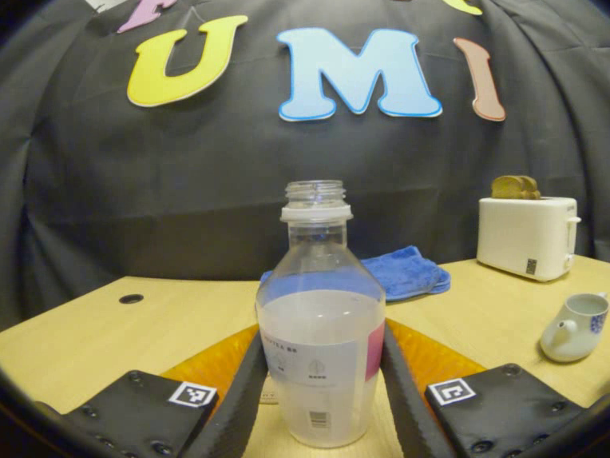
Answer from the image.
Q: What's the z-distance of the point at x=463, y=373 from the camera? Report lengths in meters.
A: About 0.070 m from the camera.
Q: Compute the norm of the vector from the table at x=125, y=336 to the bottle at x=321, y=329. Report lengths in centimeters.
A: approx 40.8 cm
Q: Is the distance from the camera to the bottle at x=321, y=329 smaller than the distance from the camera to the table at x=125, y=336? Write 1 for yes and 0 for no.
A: 1
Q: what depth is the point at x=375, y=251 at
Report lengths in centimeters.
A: About 57.1 cm.
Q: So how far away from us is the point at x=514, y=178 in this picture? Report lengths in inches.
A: 15.3 in, roughly.
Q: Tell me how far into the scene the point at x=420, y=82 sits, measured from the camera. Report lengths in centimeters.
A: About 47.8 cm.
